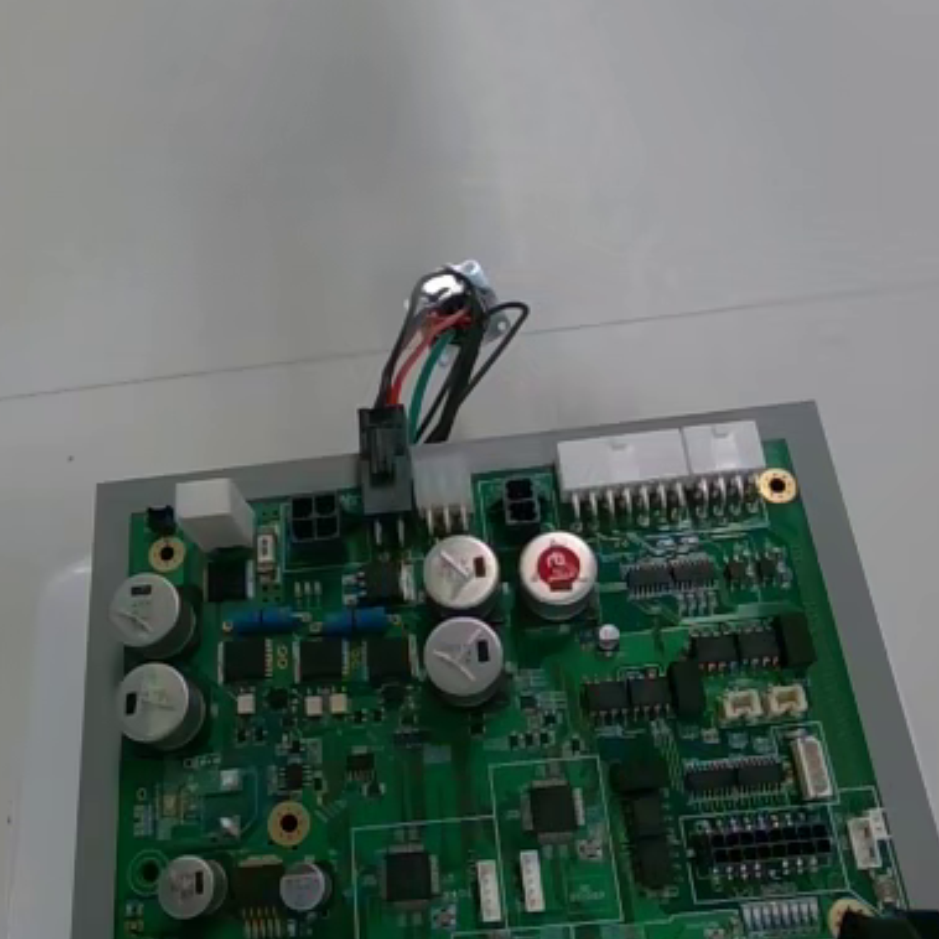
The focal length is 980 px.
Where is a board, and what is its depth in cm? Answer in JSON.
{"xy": [682, 895], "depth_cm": 21.2}
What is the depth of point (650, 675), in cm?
23.1
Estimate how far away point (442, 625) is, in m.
0.226
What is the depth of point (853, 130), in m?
0.466
